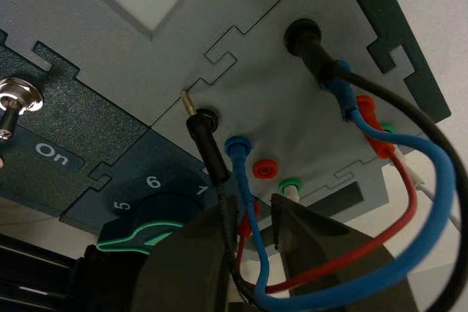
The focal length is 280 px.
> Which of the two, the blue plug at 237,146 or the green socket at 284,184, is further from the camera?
Farther: the green socket
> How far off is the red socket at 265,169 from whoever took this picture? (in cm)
Roughly 15.5 cm.
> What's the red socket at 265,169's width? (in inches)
0.5 in, roughly.
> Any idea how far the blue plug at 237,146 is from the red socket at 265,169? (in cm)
roughly 2.6 cm
